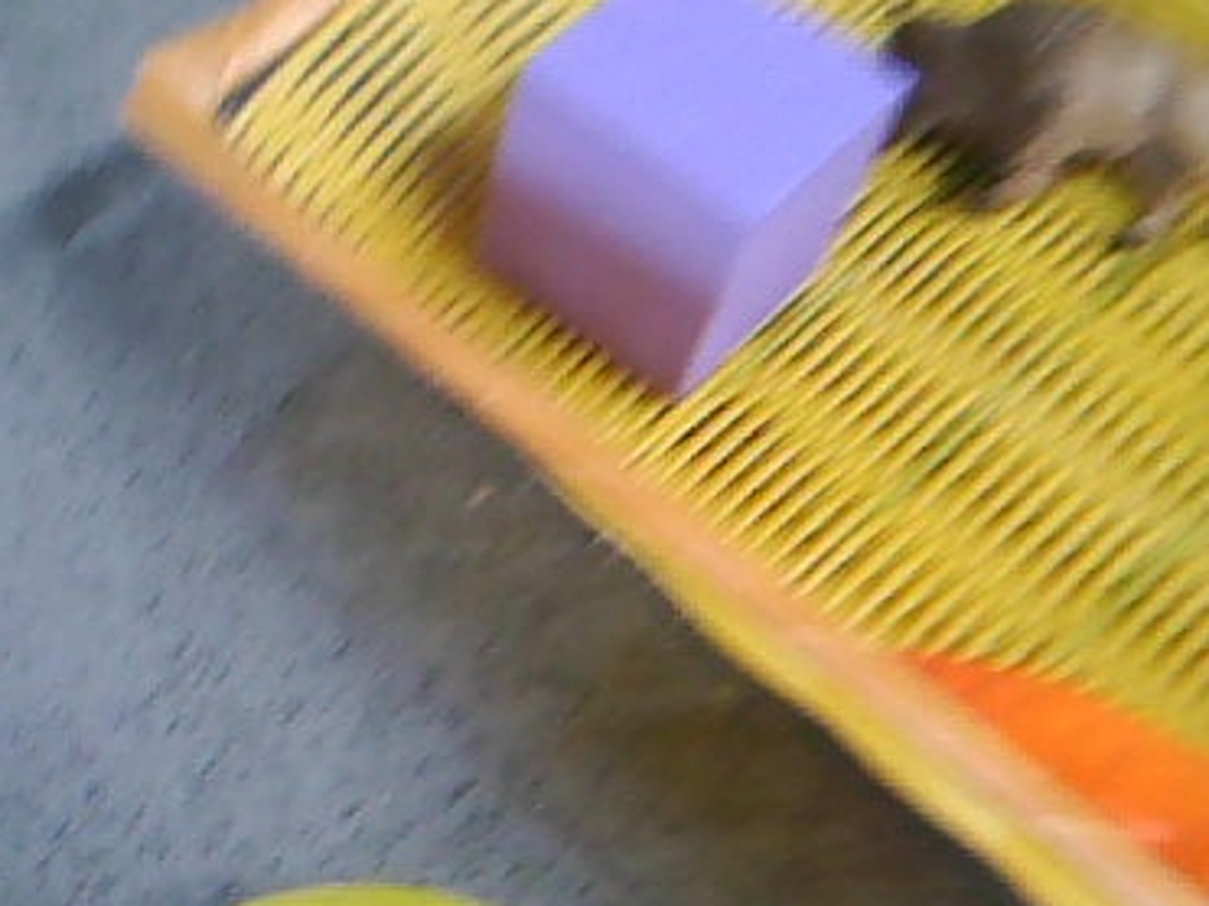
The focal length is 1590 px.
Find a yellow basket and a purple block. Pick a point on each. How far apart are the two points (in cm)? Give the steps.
Yellow basket: pixel (1096, 532), depth ≈ 34.9 cm
Purple block: pixel (692, 141), depth ≈ 32.5 cm
Gap in the image plane ≈ 12.0 cm
Depth gap = 34.9 − 32.5 = 2.4 cm
Distance = √(gap in the image plane² + depth gap²) = √(12.0² + 2.4²) = 12.2 cm
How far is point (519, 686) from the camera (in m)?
0.335
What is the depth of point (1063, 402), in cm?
36.7
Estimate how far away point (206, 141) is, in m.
0.332
